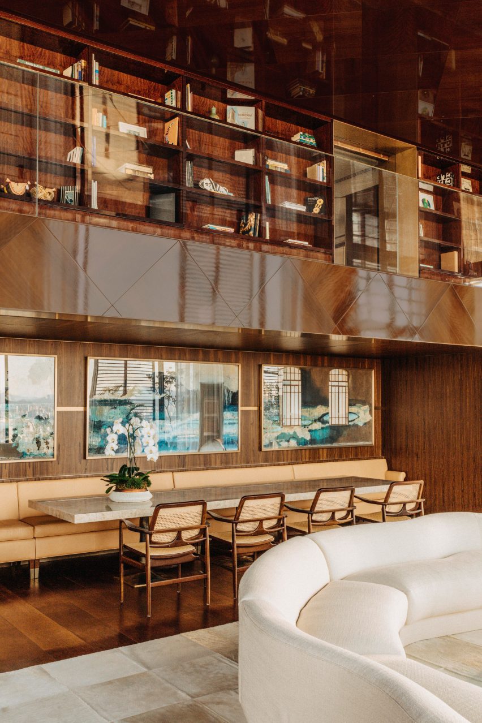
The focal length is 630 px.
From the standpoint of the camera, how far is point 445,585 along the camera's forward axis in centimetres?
394

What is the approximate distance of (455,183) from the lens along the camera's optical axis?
862 cm

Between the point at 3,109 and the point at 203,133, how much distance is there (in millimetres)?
1714

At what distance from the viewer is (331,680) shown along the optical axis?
188 centimetres

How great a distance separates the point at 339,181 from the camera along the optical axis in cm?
624

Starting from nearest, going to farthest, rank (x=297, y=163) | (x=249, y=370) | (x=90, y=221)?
(x=90, y=221)
(x=297, y=163)
(x=249, y=370)

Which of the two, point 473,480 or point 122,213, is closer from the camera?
point 122,213

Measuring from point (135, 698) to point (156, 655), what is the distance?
632 mm

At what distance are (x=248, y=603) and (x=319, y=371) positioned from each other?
20.7 ft

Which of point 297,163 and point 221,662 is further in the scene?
point 297,163

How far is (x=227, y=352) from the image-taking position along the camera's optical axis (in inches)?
304

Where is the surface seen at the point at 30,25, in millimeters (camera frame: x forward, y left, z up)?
(5656, 1904, 3034)

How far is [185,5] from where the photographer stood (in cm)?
479

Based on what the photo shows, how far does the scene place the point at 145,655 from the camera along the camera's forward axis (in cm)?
385

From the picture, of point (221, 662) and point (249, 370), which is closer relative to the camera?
point (221, 662)

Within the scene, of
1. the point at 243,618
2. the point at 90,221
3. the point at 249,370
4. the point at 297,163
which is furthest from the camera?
the point at 249,370

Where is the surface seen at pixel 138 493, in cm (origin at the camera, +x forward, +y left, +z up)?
(555, 91, -117)

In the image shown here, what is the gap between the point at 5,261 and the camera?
13.9ft

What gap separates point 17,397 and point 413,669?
15.8 feet

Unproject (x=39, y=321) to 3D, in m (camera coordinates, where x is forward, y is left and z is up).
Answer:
(5.02, 1.62, 0.32)

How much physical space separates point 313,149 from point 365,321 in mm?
1988

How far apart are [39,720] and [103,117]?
4.00m

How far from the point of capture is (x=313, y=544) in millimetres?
3918
